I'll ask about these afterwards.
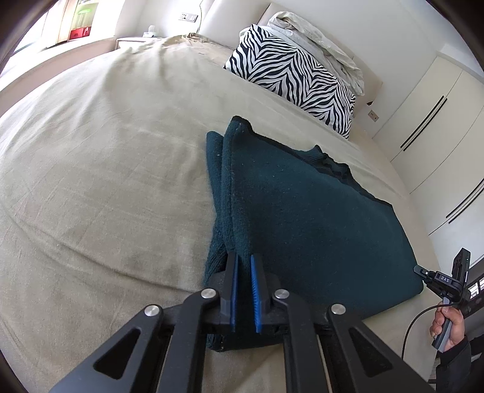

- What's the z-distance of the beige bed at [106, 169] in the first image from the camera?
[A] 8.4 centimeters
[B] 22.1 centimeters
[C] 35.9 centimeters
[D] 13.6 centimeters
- D
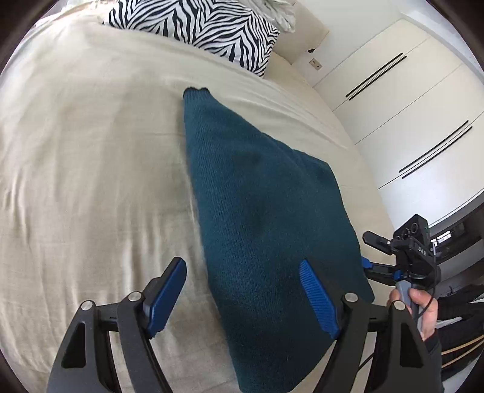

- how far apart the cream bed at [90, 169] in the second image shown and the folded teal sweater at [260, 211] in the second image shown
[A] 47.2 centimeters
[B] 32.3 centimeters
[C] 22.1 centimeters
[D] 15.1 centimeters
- D
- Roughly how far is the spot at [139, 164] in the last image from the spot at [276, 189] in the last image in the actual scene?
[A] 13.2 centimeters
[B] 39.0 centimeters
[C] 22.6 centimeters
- A
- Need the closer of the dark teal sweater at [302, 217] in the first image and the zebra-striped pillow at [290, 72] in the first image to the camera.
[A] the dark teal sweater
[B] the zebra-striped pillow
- A
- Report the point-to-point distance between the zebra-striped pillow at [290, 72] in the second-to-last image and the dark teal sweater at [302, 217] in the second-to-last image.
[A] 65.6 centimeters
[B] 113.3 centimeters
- A
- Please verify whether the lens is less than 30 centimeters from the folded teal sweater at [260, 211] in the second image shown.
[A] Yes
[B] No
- A
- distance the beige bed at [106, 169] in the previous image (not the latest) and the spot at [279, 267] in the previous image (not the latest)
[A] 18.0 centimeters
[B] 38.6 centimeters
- A
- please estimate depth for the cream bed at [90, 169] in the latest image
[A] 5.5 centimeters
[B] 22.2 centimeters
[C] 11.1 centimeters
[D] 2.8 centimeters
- C
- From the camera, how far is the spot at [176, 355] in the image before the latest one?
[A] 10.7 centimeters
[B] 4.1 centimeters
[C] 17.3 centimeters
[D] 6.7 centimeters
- B
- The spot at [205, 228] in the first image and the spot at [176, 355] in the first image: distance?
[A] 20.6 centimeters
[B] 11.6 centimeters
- B
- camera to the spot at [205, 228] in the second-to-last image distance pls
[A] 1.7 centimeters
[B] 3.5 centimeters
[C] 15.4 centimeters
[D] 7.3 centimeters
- C
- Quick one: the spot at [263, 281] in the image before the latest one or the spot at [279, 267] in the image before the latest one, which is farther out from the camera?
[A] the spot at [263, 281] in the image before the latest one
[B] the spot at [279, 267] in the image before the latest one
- B
